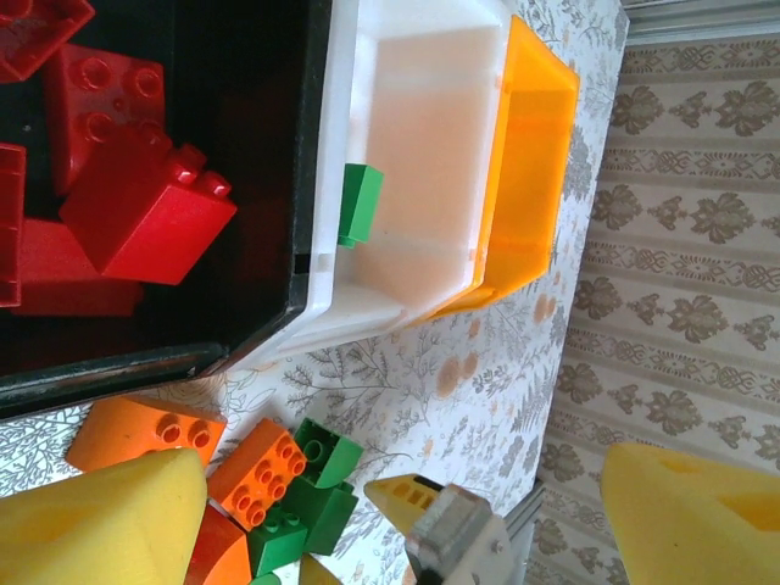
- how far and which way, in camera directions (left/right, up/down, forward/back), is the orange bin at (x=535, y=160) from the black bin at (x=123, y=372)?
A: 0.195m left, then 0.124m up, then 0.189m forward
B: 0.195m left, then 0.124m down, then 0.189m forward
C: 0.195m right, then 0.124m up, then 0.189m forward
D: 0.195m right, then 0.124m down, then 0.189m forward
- C
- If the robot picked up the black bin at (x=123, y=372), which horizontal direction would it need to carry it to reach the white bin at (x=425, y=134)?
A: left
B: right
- B
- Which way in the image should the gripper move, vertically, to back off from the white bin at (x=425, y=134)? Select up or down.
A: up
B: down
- B
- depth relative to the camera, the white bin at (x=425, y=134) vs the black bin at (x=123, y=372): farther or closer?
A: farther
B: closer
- A
